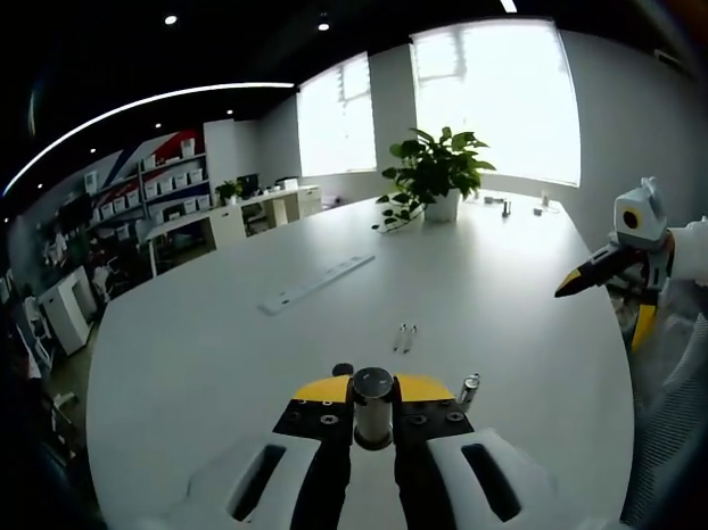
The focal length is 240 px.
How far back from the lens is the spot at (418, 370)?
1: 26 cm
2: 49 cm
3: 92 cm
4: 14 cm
1
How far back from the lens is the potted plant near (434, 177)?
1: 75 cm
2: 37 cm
1
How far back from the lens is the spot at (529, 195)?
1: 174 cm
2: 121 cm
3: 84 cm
1
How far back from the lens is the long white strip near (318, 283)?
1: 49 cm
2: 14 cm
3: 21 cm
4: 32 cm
1
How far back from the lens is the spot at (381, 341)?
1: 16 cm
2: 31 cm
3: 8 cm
2
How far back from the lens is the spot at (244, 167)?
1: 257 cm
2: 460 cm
2
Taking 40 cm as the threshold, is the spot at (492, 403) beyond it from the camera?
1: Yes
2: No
2
